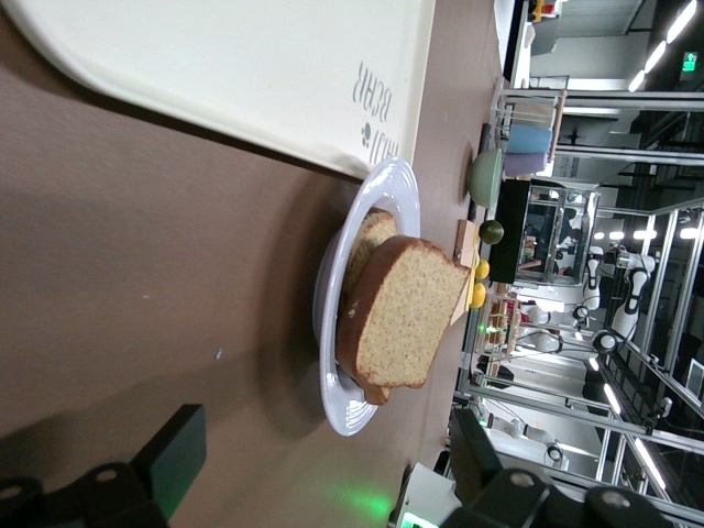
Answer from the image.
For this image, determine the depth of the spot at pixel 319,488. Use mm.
373 millimeters
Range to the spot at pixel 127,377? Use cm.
16.0 centimeters
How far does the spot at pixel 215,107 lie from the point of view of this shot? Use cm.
17.7 centimeters
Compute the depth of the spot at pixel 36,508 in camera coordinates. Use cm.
10.1 centimeters
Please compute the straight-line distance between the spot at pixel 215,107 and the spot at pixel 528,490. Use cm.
17.4 centimeters
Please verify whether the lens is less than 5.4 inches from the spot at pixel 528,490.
Yep
